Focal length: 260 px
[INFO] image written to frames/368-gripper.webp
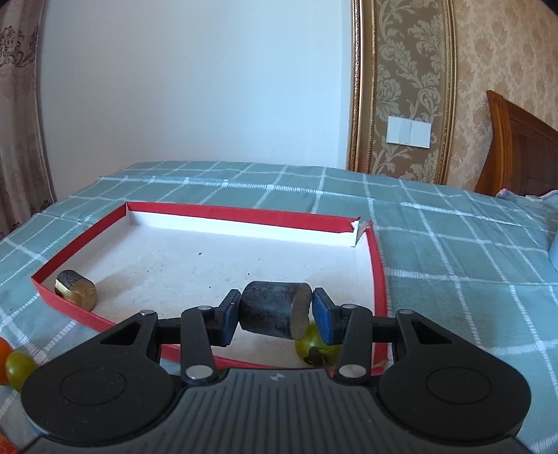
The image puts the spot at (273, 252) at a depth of 11 inches.
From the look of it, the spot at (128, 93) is 28 inches from the camera.
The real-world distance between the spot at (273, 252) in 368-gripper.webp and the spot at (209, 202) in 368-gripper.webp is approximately 7 inches.
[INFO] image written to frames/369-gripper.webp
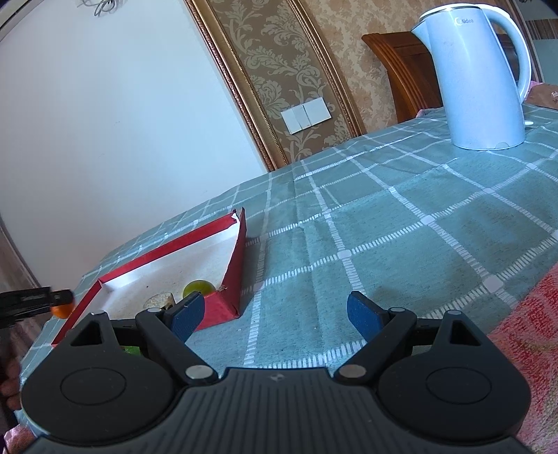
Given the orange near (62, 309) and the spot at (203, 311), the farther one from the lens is the orange near (62, 309).
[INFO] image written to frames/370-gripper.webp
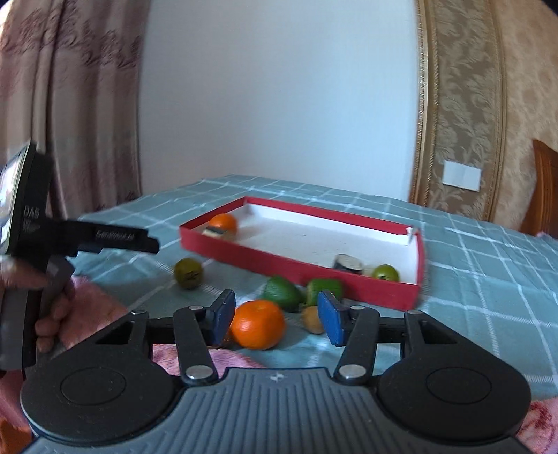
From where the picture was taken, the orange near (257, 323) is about 7 inches away.
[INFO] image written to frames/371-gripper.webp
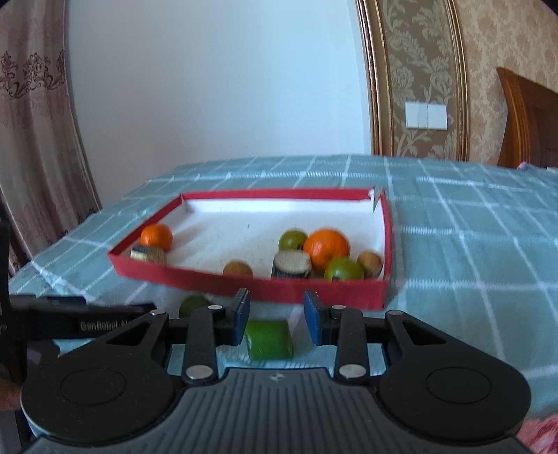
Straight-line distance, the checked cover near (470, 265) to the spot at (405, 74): 29 inches.
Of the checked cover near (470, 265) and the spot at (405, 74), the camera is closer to the checked cover near (470, 265).
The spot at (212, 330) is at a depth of 3 inches.
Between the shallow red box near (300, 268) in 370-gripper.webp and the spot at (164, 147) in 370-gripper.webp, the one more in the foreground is the shallow red box near (300, 268) in 370-gripper.webp.
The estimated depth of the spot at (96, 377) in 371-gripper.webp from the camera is 2 inches.
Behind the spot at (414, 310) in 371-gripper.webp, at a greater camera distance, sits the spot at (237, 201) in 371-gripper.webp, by 8 inches.
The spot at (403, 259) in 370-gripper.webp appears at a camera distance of 14 inches.
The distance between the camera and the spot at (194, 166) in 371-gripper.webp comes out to 30 inches.
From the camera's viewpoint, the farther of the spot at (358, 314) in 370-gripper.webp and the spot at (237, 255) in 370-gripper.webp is the spot at (237, 255) in 370-gripper.webp.
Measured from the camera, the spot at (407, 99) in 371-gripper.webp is 28 inches away.
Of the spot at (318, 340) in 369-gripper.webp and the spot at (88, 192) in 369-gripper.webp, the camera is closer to the spot at (318, 340) in 369-gripper.webp.
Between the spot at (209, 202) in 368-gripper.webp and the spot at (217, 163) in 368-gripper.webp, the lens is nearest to the spot at (209, 202) in 368-gripper.webp.
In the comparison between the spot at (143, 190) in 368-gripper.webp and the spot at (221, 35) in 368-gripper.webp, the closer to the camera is the spot at (143, 190) in 368-gripper.webp.
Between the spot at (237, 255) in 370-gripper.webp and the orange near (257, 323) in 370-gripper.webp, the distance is 5 inches.
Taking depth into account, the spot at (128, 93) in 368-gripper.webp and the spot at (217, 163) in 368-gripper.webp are 20 inches apart.
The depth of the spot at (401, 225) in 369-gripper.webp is 9 inches.
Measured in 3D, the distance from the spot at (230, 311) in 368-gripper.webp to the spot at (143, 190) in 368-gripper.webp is 18 inches.
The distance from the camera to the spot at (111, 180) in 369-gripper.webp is 33 inches.
